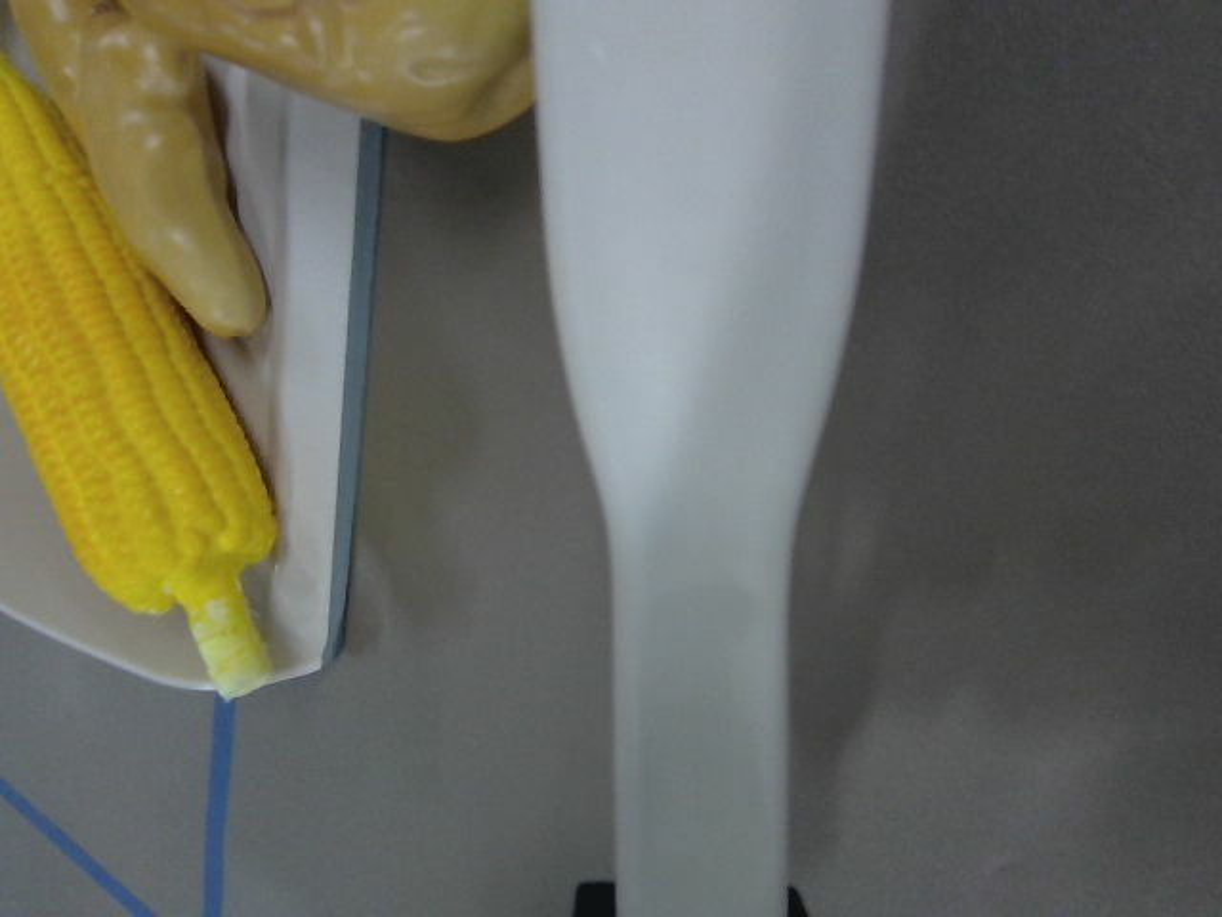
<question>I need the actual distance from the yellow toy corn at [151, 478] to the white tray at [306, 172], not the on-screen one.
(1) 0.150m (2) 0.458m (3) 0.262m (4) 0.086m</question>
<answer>4</answer>
